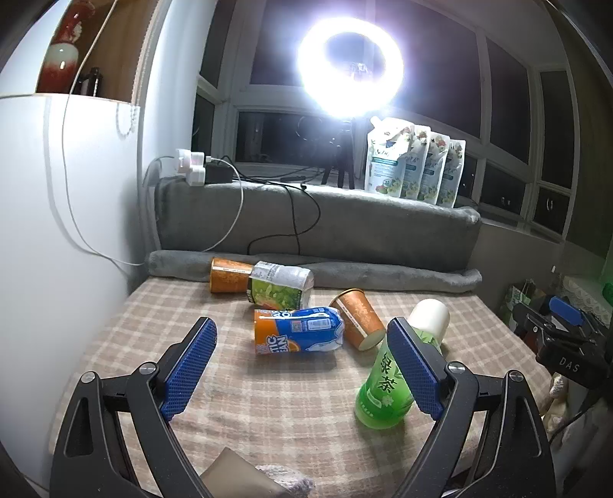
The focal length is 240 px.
Tell me the distance from the viewpoint to the spot at (486, 228). Tell me briefly.
=> I'd say 51.4 cm.
Tell me the distance from the viewpoint to the spot at (140, 374). Tell me briefly.
=> I'd say 6.3 cm.
Tell me the distance from the viewpoint to the spot at (262, 87). Tell me briefly.
=> I'd say 95.8 cm.
